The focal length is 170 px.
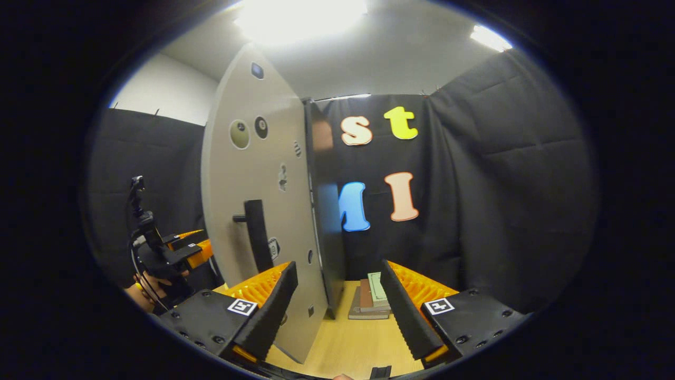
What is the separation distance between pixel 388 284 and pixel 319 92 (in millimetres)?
1349

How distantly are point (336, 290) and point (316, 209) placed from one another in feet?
1.178

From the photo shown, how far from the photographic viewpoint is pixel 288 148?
34.4 cm

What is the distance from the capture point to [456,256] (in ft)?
2.259

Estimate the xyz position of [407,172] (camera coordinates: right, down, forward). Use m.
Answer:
(0.378, -0.132, 0.869)

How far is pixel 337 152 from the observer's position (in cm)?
94.2

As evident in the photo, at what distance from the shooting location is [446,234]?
2.460 feet

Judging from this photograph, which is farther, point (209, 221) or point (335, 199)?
point (335, 199)

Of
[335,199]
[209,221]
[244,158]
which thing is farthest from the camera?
[335,199]

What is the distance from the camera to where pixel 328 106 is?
99.6 centimetres

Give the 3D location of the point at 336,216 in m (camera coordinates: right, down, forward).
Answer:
(-0.008, 0.101, 0.676)

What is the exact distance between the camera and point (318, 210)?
0.449 m

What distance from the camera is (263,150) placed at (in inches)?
9.85

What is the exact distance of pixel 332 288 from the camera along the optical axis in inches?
18.34

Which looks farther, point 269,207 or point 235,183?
point 269,207

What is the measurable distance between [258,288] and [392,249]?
0.875 m

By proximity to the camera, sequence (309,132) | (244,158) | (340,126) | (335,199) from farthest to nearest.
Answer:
(340,126) → (335,199) → (309,132) → (244,158)

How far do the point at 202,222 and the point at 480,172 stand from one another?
1563mm

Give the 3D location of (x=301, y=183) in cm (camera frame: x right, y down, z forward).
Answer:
(-9.1, -3.0, 40.4)

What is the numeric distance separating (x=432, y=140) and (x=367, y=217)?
642 millimetres

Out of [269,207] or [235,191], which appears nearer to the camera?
[235,191]

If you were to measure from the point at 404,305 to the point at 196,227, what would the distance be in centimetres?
122.0

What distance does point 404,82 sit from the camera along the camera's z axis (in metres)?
0.965
